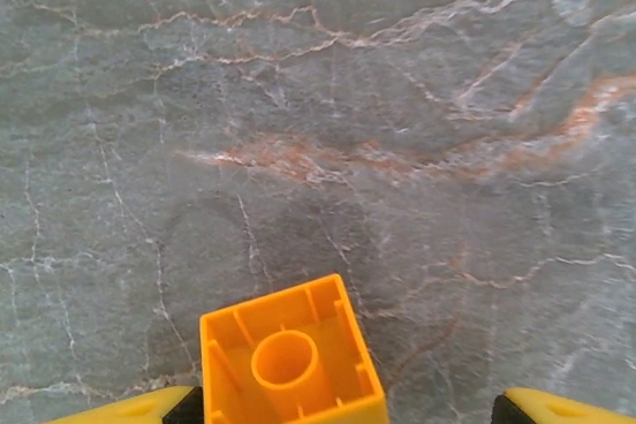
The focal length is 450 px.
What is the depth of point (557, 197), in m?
0.113
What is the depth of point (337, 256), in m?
0.108
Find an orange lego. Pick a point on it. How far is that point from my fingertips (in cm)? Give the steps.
Where the fingertips would meet: pixel (349, 409), depth ≈ 9.4 cm
Orange lego: pixel (294, 396), depth ≈ 8.3 cm
Ahead = object depth - fingertip depth = 8.3 - 9.4 = -1.1 cm
Right of the fingertips ≈ -1.0 cm
Down from the fingertips ≈ -0.6 cm
Distance = √(ahead² + right² + down²) = √((-1.1)² + (-1.0)² + (-0.6)²) = 1.6 cm
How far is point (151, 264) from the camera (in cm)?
10.5
